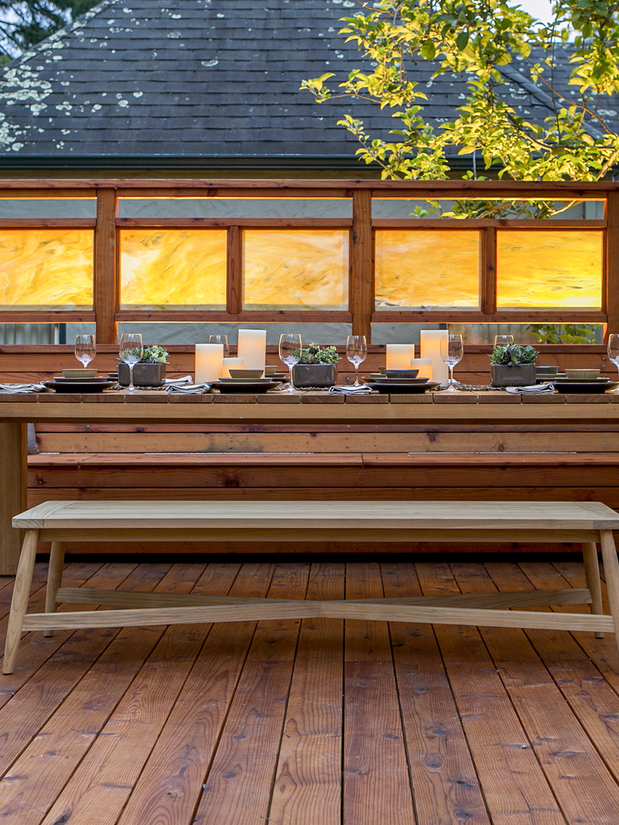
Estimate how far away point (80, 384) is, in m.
2.883
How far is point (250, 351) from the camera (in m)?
3.400
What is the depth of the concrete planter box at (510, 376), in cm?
307.0
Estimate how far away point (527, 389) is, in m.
2.951
